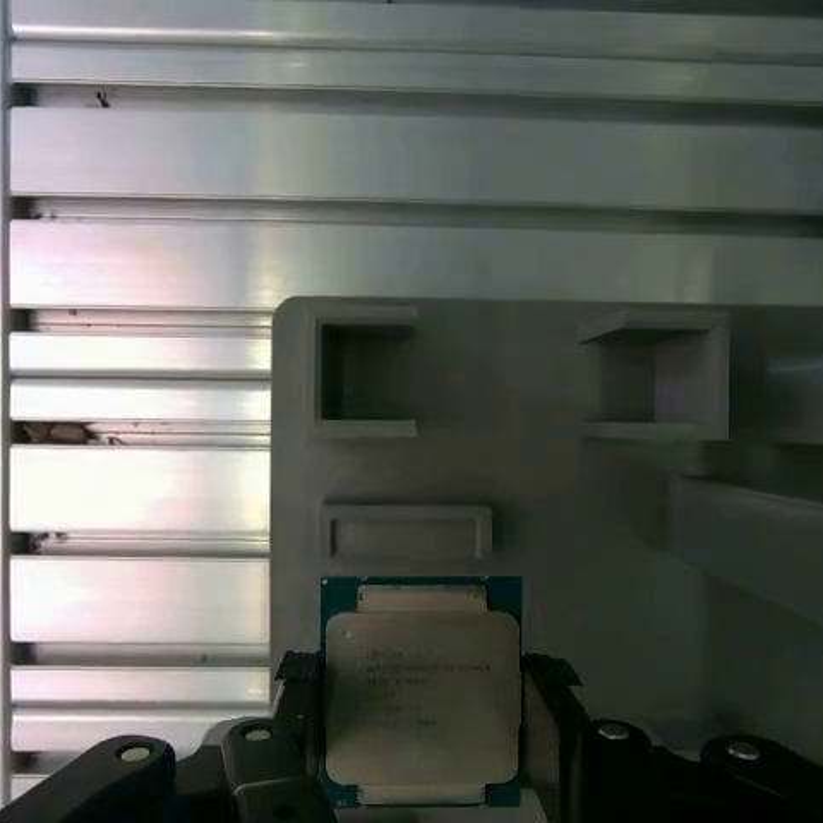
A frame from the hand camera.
From this view, does the small raised rectangular rib appear wider than 10 millimeters?
Answer:
Yes
Against the cpu, is the small raised rectangular rib nearer to or farther from the camera? Reply closer or farther.
Answer:
Farther
On the screen, which way vertically is the cpu from the small raised rectangular rib? Up or down?
Answer:
Down
